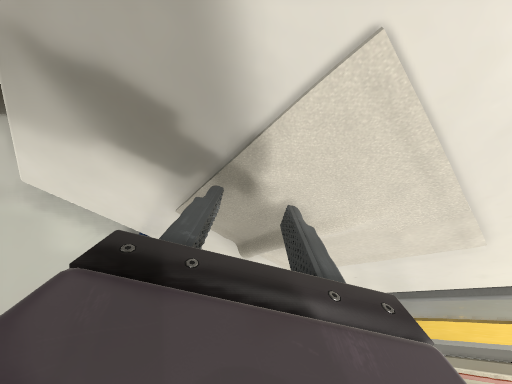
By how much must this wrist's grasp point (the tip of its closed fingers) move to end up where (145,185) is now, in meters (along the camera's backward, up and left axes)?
(-0.048, 0.022, 0.129)

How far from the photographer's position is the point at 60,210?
322 mm

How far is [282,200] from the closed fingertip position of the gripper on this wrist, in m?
0.039

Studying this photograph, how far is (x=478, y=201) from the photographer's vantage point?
6.77 inches

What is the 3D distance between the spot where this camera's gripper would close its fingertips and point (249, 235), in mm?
109

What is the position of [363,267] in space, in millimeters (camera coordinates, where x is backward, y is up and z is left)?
(-315, -122, -173)

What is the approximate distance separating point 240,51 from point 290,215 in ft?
0.394

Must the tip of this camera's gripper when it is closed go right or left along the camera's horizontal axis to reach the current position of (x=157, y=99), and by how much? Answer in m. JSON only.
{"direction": "left", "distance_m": 0.070}

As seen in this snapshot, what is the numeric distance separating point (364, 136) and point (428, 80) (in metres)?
0.042

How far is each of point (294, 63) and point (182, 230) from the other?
112mm

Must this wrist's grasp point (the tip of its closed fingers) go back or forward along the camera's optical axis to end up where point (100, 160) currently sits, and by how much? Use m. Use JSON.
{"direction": "forward", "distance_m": 0.025}

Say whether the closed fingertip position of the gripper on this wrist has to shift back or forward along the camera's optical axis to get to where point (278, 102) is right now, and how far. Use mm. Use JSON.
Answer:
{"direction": "back", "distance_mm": 52}

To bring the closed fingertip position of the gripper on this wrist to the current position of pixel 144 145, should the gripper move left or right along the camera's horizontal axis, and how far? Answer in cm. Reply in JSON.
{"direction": "left", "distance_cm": 10.1}

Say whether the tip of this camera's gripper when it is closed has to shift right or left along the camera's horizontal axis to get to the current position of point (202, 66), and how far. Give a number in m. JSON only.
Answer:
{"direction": "left", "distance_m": 0.031}

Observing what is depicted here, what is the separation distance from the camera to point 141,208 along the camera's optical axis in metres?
0.280

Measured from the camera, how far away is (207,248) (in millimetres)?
358

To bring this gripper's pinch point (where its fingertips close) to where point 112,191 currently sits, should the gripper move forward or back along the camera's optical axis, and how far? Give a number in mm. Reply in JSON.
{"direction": "forward", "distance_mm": 71}

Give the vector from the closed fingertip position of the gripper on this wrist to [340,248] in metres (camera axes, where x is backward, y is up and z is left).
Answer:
(-0.085, -0.063, -0.120)

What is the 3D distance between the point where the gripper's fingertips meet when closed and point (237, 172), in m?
0.036

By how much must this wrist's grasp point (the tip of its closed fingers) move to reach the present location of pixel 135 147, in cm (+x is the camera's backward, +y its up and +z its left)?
(-0.2, 5.7, 11.2)
